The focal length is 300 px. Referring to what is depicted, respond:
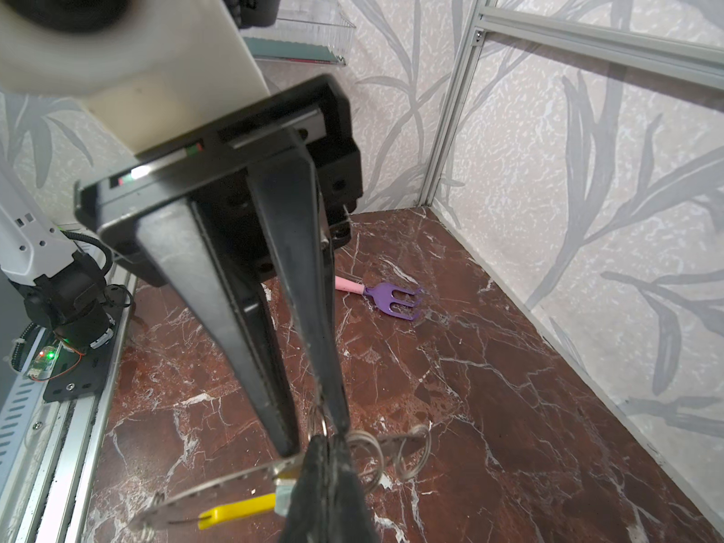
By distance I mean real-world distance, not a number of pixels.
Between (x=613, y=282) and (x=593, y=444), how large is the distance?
0.23 m

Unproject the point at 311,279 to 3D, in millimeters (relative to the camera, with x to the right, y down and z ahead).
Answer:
(-15, 2, 90)

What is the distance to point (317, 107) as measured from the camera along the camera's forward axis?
110 millimetres

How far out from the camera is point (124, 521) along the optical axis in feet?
0.99

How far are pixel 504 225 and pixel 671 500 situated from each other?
45.6 cm

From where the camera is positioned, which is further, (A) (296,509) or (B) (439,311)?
(B) (439,311)

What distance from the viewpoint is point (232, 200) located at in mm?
100

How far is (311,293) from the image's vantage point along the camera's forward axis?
0.293 feet

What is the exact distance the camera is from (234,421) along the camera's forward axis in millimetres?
395

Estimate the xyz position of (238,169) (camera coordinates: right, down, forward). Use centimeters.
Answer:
(-4.0, -3.1, 9.3)

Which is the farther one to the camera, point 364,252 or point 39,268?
point 364,252

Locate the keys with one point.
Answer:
(283, 491)

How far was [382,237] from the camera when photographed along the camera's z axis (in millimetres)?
744

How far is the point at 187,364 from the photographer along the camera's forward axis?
43.7cm

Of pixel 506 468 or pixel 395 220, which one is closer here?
pixel 506 468

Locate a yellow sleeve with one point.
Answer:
(236,510)

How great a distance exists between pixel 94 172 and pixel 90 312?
354 millimetres

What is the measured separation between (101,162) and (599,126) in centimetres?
89.8

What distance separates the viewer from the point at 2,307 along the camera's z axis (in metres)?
0.44
